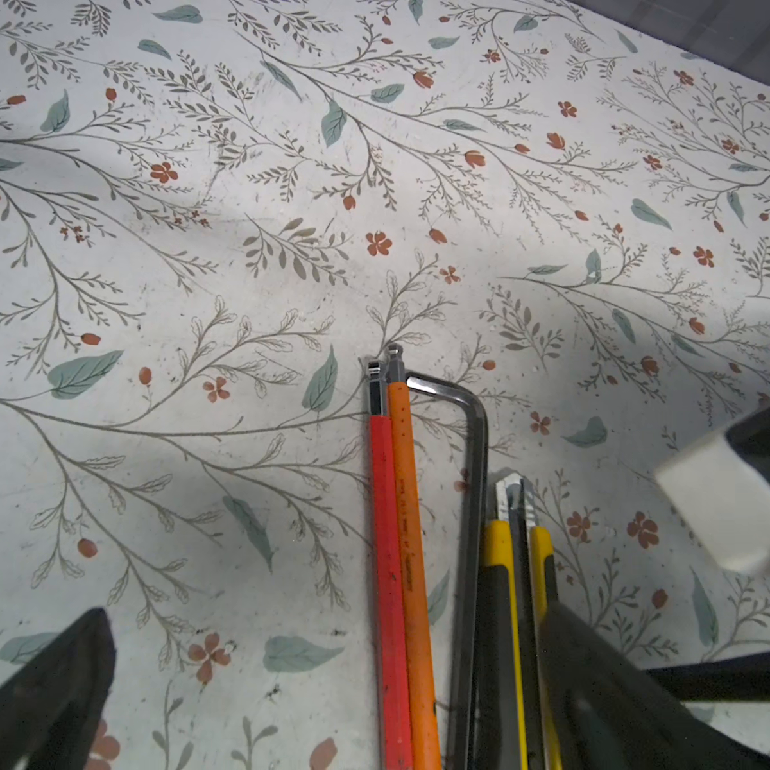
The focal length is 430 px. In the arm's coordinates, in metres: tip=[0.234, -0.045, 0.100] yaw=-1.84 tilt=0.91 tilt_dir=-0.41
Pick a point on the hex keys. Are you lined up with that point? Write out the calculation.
Hex keys: pixel (476, 514)
Spot straight below the gripper: (283, 618)
Error right in the picture ~ 0.088 m
Error up in the picture ~ 0.039 m
Picture right, in the arm's axes = (cos(yaw), sin(yaw)) = (cos(-1.84), sin(-1.84)) = (-0.266, -0.964)
Picture up, in the arm's axes = (-sin(yaw), cos(yaw)) = (0.964, -0.266)
Move = error right * picture right + error up * picture up = 0.088 * (-0.266, -0.964) + 0.039 * (0.964, -0.266) = (0.014, -0.095) m
Target = tip + move = (0.234, -0.045) + (0.014, -0.095) = (0.248, -0.140) m
Distance to move = sqrt(0.014**2 + (-0.095)**2) = 0.096 m
Lined up (within 0.02 m)? 0.096 >= 0.02, so no
